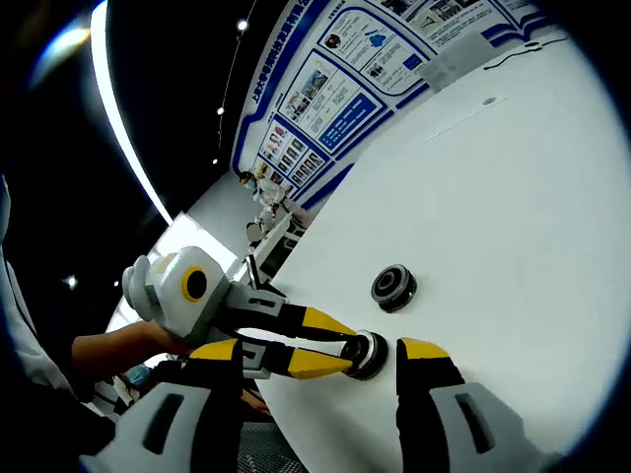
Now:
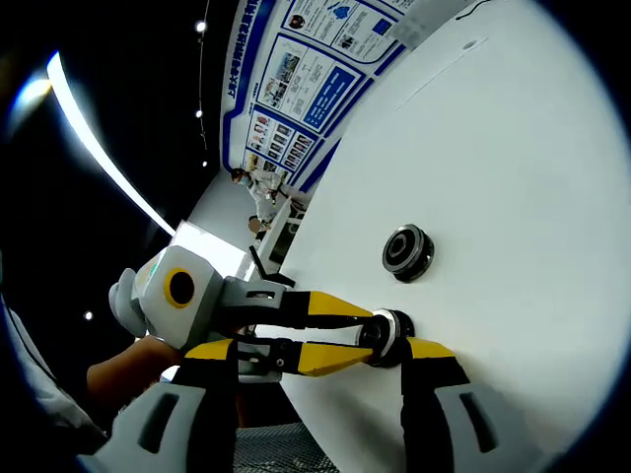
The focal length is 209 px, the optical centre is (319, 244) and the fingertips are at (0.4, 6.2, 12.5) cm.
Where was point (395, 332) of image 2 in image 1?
[372, 351]
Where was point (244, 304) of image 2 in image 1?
[246, 308]
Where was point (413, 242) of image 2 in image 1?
[399, 280]
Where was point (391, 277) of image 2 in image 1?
[376, 306]
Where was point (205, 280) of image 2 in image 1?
[216, 281]
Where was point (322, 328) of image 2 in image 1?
[311, 339]
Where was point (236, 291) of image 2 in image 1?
[240, 295]
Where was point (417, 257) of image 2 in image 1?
[400, 293]
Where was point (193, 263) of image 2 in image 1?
[209, 265]
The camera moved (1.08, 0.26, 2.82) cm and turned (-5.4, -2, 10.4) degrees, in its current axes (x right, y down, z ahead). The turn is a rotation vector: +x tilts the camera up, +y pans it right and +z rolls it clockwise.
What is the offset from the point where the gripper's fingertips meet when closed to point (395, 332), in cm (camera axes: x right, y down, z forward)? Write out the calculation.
Same point in image 1: (372, 351)
Lens distortion: too large to triangulate
Depth by eye ≈ 11.8 cm
Right of the camera ≈ 4.8 cm
Down from the camera ≈ 5.6 cm
From the fingertips = (right, down, depth) − fingertips = (4.8, 5.6, 11.8) − (0.4, 6.2, 12.5) = (4.4, -0.6, -0.7) cm
If I closed now, would that point be between the fingertips? maybe
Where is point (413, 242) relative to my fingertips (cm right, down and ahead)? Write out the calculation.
Same point in image 1: (399, 280)
Lens distortion: small
Without the rotation = (399, 280) rotated by (5.4, 2, -10.4) degrees = (410, 245)
Shift in x = 410 − 413 = -3 px, too small to triangulate
Depth by eye ≈ 14.3 cm
Right of the camera ≈ 6.9 cm
Down from the camera ≈ -0.1 cm
From the fingertips = (right, down, depth) − fingertips = (6.9, -0.1, 14.3) − (0.4, 6.2, 12.5) = (6.5, -6.3, 1.8) cm
If I closed now, would that point be between the fingertips? no
